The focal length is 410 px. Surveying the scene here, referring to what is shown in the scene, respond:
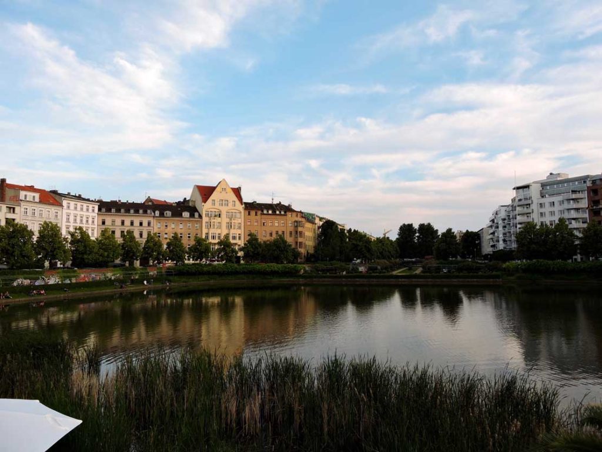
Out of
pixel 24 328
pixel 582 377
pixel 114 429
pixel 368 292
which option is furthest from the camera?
pixel 368 292

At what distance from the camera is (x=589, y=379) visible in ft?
67.1

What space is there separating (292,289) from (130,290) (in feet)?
92.9

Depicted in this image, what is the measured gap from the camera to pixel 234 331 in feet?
115

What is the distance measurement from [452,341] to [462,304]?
78.0 feet

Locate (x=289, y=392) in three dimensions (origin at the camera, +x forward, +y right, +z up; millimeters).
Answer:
(14023, -395, -5729)

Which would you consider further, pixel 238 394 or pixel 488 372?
pixel 488 372

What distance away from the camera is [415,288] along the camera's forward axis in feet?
251

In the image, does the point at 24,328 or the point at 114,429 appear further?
the point at 24,328

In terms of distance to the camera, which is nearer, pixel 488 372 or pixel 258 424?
pixel 258 424

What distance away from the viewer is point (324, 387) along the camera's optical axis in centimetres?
1376

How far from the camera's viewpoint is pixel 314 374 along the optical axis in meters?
19.7

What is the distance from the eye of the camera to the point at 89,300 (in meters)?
55.2

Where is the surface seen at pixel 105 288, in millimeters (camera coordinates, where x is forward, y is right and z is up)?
(63719, -30639, -9722)

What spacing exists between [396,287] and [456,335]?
4666 cm

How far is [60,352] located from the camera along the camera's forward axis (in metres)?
19.2

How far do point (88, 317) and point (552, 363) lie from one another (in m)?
40.7

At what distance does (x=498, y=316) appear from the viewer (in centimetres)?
4138

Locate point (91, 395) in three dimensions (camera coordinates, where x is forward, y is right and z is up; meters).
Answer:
(13.79, -7.11, -5.73)

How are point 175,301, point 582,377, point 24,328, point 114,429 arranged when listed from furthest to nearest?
point 175,301, point 24,328, point 582,377, point 114,429

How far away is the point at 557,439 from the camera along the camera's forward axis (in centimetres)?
659

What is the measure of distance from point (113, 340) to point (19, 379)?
53.1 ft

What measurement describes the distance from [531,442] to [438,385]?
9.98 feet
